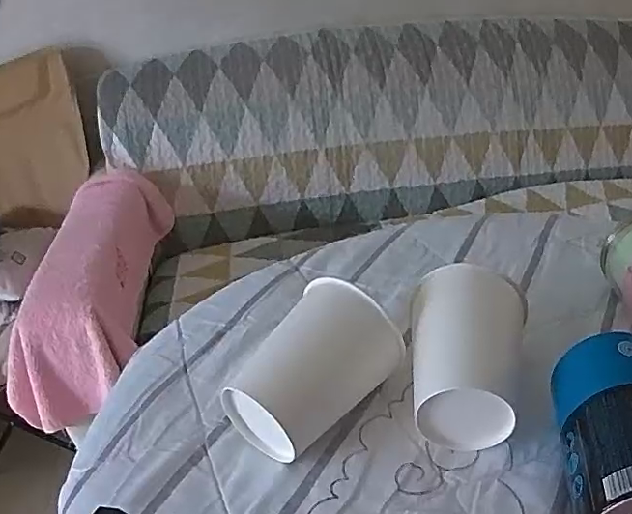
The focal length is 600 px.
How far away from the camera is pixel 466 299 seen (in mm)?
316

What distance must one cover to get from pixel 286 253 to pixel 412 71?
529 mm

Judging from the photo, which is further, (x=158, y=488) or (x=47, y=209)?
(x=47, y=209)

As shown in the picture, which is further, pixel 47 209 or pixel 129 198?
pixel 47 209

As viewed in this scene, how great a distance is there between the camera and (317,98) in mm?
1351

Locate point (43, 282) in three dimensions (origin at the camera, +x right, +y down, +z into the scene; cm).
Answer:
(-43.8, 2.9, 88.3)

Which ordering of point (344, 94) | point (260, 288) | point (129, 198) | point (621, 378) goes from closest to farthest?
point (621, 378) < point (260, 288) < point (129, 198) < point (344, 94)

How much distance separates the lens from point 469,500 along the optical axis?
268 millimetres

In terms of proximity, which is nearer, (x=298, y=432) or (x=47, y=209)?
(x=298, y=432)

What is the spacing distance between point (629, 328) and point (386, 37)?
46.81 inches

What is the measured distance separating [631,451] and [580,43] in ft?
4.835

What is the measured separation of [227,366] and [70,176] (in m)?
1.173

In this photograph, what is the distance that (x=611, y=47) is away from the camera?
1407mm

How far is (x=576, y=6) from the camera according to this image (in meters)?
1.498

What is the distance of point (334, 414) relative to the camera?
309 millimetres

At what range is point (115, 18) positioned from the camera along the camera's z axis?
1.373 metres

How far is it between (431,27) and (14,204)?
3.737 feet

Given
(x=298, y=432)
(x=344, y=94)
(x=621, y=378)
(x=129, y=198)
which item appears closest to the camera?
(x=621, y=378)

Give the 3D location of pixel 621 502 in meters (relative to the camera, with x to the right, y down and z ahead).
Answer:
(0.118, 0.094, 0.195)

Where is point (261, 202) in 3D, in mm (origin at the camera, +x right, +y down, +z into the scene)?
(-127, -128, 1378)

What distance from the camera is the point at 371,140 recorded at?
1375 millimetres

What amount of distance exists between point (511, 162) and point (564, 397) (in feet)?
4.071

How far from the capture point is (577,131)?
141.6 cm
